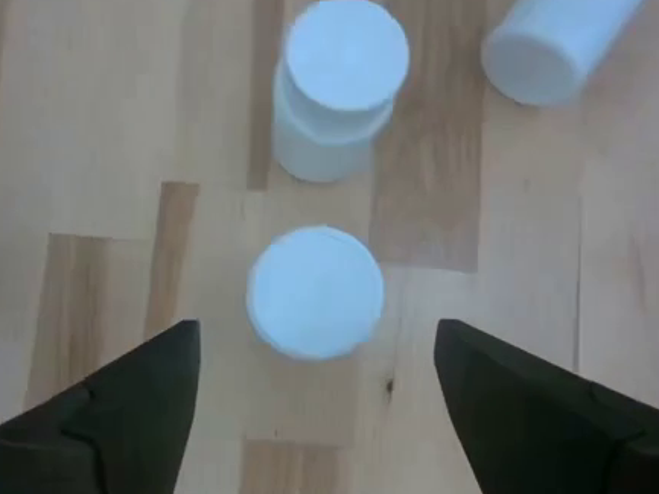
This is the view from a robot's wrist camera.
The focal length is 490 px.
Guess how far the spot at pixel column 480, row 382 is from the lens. 90 millimetres
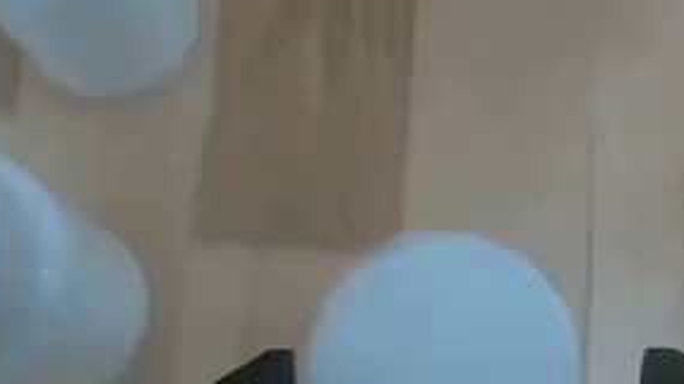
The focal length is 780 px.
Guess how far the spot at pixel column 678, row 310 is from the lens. 168 millimetres
